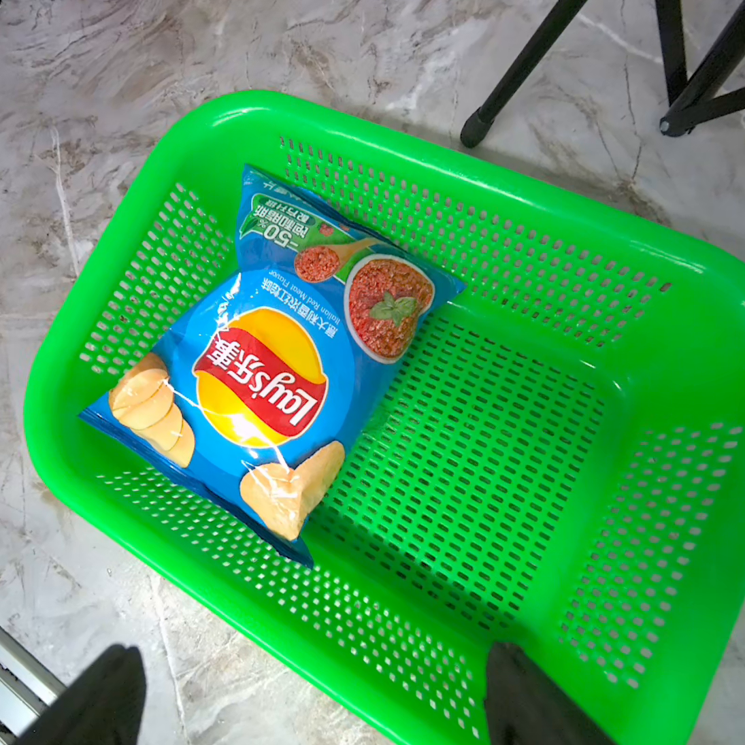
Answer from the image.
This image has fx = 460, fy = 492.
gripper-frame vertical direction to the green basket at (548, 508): Down.
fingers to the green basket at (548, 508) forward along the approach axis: 178 millimetres.
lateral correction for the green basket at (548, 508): Right 152 millimetres.
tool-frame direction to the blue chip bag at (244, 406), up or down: Down.
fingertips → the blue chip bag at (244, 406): 182 millimetres.
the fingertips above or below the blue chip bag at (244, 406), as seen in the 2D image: Below.
